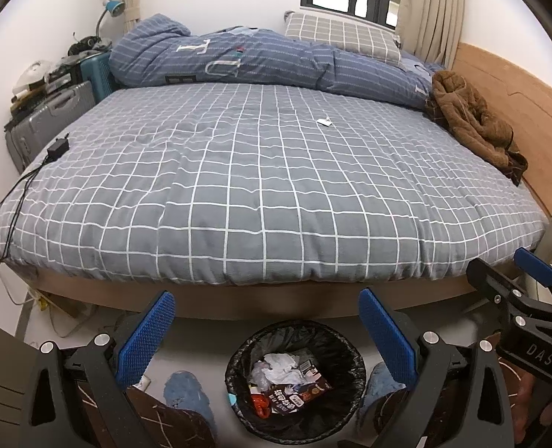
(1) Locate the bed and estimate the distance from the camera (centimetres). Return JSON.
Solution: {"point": [267, 193], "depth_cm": 32.5}
